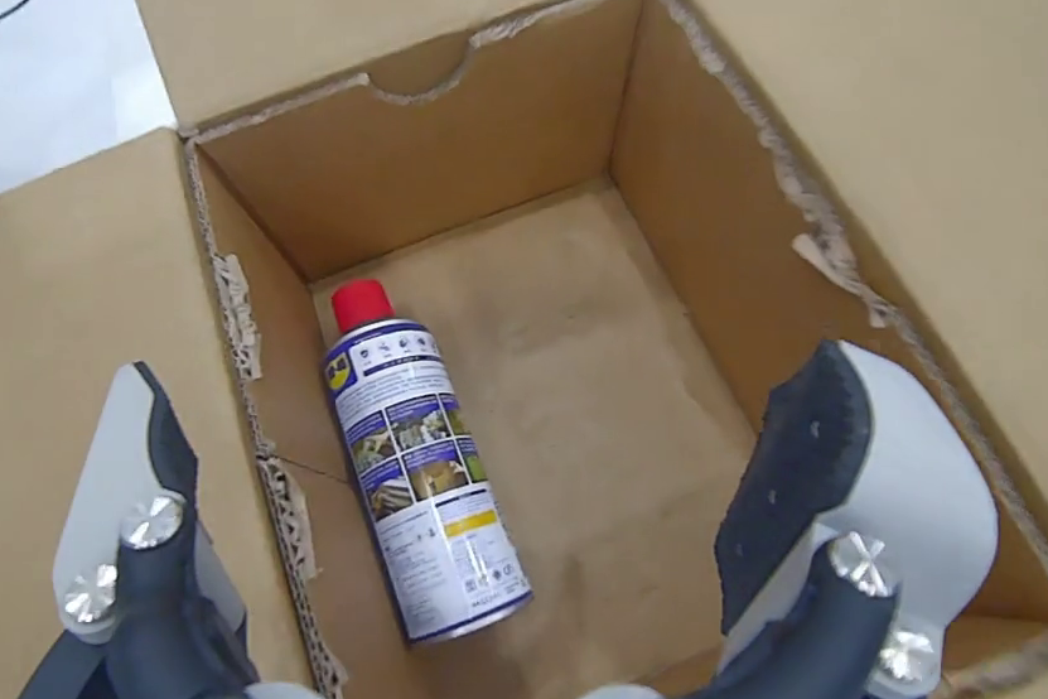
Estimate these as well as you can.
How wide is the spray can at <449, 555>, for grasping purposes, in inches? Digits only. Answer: 2.3
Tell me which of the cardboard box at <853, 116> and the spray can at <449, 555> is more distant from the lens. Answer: spray can
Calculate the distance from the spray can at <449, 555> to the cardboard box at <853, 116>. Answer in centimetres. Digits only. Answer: 24.6
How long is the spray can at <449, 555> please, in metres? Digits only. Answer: 0.188
